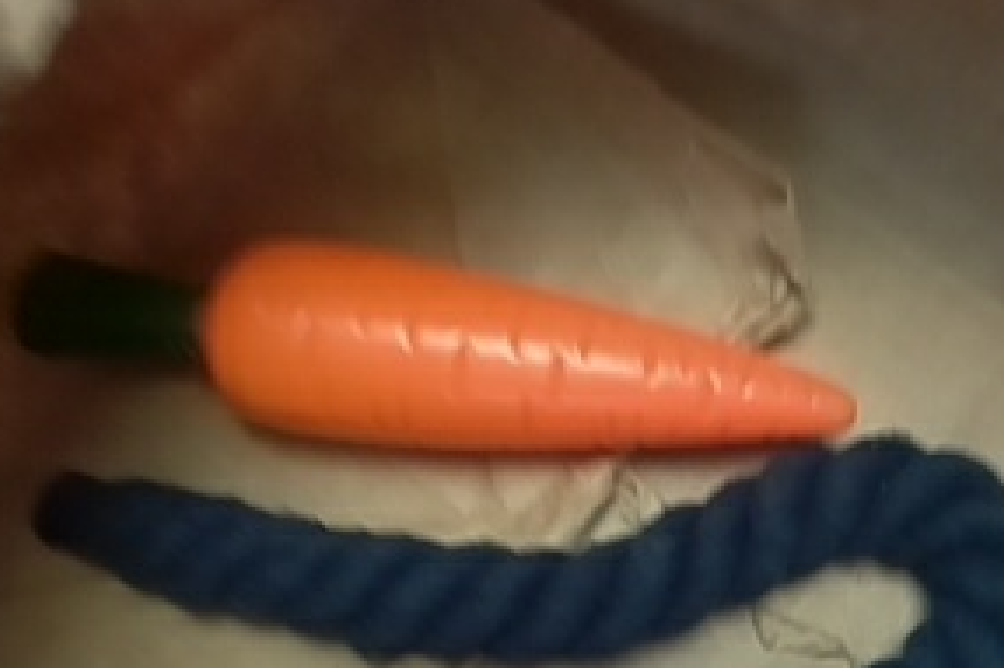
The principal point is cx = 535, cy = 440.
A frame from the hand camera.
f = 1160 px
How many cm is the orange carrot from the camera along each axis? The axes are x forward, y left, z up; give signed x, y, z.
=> [16.7, 3.0, 1.4]
